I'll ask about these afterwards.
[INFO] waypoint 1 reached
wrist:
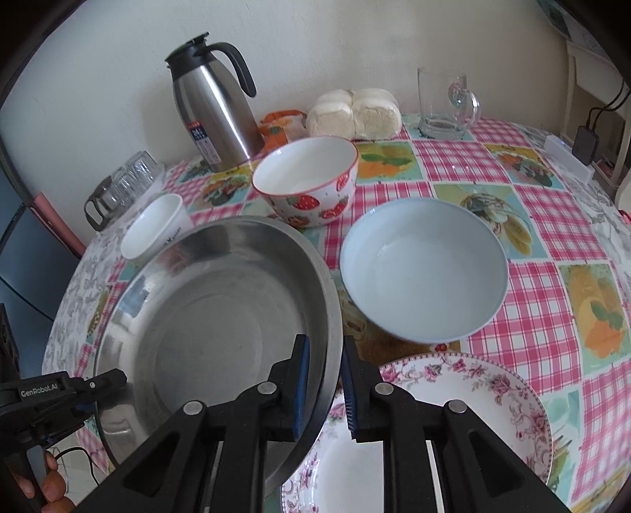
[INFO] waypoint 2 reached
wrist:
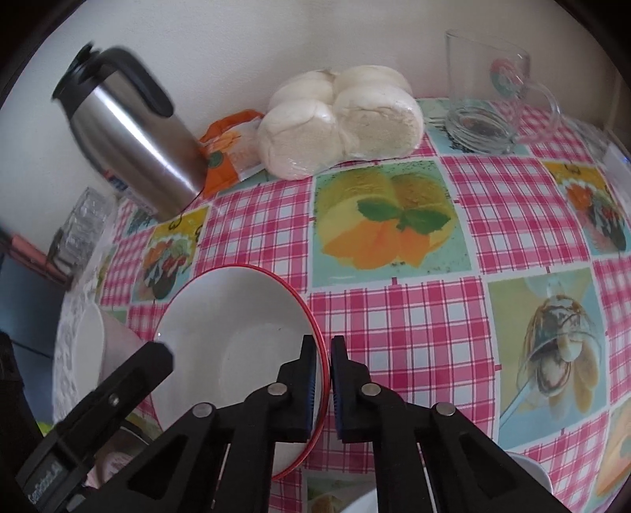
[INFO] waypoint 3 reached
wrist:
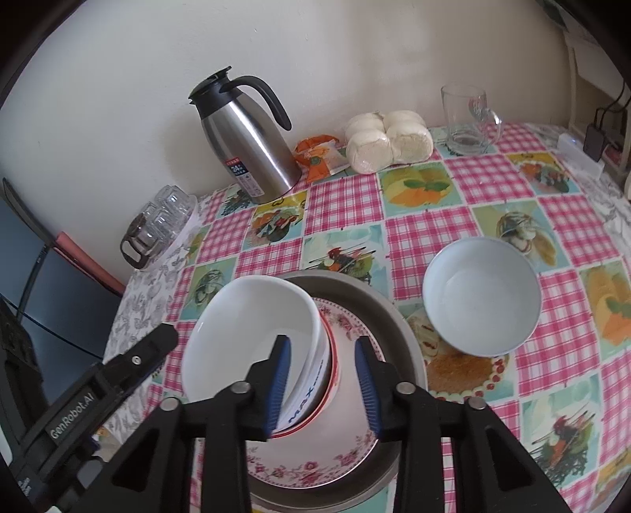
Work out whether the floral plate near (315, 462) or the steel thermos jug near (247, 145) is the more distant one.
steel thermos jug
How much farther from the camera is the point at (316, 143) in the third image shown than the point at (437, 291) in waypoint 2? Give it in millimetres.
300
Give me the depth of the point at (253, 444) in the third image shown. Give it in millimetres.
192
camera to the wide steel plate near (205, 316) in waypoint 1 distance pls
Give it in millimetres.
181
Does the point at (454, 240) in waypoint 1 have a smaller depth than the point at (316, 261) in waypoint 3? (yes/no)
Yes
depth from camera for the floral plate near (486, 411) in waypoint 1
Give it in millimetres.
118
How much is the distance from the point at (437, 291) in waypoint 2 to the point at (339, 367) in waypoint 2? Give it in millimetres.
90
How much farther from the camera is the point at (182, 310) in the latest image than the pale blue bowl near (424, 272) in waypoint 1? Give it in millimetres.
225
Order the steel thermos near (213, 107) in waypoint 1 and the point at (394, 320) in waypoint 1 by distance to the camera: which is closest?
point at (394, 320) in waypoint 1
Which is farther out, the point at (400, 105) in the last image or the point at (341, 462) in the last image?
point at (400, 105) in the last image
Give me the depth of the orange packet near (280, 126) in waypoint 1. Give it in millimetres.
356
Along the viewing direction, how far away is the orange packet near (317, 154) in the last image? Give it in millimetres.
403
